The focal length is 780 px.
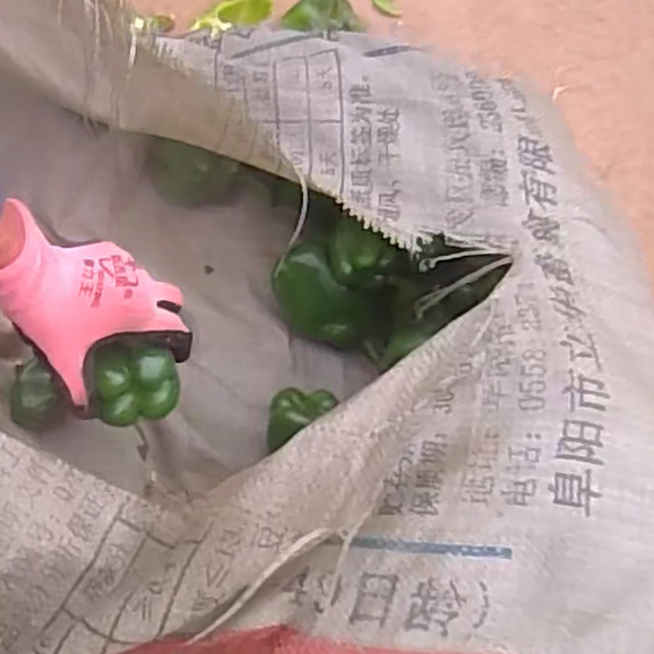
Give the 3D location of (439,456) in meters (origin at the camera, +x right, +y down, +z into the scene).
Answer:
(0.061, 0.078, 0.503)

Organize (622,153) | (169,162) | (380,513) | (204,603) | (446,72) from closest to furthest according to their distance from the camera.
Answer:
(204,603) → (380,513) → (446,72) → (169,162) → (622,153)

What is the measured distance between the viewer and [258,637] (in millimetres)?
466

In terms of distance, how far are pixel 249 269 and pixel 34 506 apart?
13.37 inches

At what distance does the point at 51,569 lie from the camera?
42.5cm

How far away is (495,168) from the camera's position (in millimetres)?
573

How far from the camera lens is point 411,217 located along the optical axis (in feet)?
1.859

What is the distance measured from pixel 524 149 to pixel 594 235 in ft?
0.242

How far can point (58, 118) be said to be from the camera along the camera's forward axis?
645mm

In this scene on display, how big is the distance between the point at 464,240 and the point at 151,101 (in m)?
0.241

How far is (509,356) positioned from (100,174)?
0.376 m

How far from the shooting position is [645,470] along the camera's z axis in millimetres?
508

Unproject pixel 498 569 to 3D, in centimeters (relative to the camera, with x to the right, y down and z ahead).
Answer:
(8.9, 13.6, 47.7)

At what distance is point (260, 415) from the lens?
66.9 cm

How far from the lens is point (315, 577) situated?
1.553 ft

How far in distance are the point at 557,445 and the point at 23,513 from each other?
0.311 m

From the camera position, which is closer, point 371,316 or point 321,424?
point 321,424

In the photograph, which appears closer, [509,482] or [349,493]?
[349,493]

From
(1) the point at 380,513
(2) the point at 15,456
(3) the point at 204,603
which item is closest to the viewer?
(3) the point at 204,603

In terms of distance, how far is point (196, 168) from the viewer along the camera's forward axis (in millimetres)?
679

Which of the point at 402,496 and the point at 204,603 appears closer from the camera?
the point at 204,603

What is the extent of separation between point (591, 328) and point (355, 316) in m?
0.175

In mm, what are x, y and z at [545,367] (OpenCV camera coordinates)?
(122, 24, 512)
